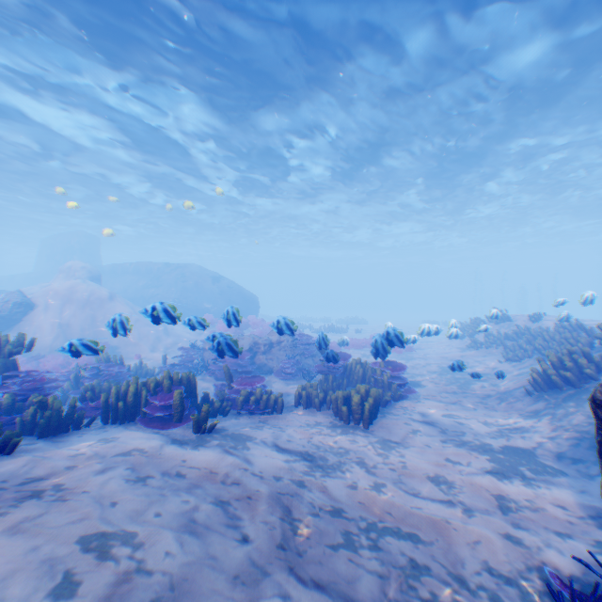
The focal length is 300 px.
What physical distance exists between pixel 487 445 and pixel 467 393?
3.66m

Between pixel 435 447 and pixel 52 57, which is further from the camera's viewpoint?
pixel 52 57

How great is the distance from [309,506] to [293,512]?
0.32 m

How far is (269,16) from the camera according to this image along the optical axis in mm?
10367

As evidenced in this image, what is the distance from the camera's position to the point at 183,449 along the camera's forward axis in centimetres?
458

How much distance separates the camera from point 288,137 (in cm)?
1806

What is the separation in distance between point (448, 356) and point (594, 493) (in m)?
11.4

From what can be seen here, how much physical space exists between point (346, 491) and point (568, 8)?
16.1 metres

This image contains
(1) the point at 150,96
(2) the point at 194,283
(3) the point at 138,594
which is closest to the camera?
(3) the point at 138,594

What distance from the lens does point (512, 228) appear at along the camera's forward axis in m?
40.5

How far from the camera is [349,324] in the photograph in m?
35.4

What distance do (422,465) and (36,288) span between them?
2750cm

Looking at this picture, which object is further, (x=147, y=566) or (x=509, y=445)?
(x=509, y=445)

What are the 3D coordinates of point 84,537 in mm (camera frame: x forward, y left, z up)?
(2260, 1628, -1776)

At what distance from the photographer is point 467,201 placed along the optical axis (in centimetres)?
2972

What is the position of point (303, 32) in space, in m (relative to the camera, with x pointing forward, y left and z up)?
(10.98, -0.09, 9.80)

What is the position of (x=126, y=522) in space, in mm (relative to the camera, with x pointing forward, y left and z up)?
(2529, 1466, -1861)

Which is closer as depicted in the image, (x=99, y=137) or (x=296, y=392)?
(x=296, y=392)

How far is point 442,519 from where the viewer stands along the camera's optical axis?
3.97 m

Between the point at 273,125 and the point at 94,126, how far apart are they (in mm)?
10047

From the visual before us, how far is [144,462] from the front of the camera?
391 cm

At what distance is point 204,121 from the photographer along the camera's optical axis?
16.5 m

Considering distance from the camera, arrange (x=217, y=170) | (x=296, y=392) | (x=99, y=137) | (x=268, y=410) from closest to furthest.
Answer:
(x=268, y=410) < (x=296, y=392) < (x=99, y=137) < (x=217, y=170)
